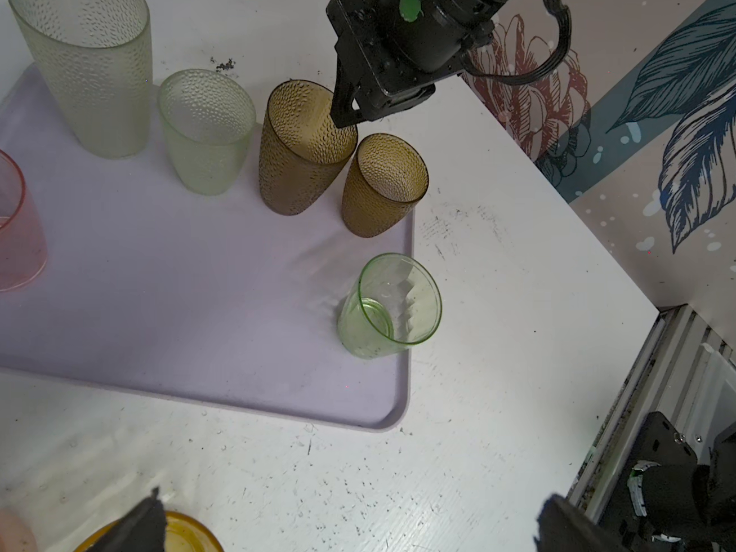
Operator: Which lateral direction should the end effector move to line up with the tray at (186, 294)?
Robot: Left
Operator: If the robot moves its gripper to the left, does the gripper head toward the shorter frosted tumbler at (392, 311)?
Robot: No
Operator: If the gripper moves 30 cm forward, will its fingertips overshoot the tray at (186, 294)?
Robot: Yes
